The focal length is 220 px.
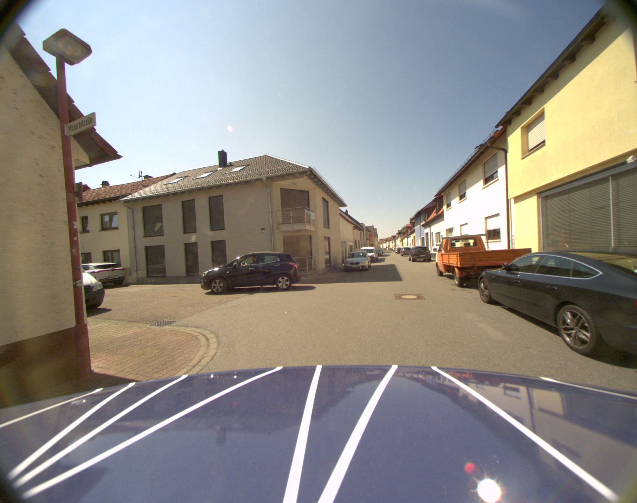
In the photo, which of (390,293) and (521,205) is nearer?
(390,293)

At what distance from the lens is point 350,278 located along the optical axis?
43.2 feet

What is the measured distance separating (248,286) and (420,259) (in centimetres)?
1840

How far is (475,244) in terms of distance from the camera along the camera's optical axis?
33.8ft

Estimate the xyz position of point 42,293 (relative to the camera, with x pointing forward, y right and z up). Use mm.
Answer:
(2855, -3535, -498)

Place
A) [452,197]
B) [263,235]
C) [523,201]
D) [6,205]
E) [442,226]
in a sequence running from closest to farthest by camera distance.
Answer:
[6,205], [523,201], [263,235], [452,197], [442,226]

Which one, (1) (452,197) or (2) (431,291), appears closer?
(2) (431,291)

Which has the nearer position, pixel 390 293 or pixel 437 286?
pixel 390 293

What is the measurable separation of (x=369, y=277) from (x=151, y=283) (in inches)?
600

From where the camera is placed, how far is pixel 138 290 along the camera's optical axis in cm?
1260

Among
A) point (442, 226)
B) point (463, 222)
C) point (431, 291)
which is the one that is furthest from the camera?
point (442, 226)

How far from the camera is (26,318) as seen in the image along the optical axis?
273cm

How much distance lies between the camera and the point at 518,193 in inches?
352

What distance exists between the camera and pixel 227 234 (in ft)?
46.0

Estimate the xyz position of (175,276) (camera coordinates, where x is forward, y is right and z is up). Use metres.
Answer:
(15.35, -9.93, -1.57)

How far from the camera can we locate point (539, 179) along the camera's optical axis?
7678 mm

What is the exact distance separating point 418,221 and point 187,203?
3427cm

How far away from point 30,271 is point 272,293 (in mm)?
6853

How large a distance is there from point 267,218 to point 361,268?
7137 millimetres

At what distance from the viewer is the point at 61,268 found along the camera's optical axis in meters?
2.81

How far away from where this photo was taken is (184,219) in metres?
15.0

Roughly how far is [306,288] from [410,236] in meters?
50.0

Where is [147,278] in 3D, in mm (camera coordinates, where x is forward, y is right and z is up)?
(16144, -12469, -1789)
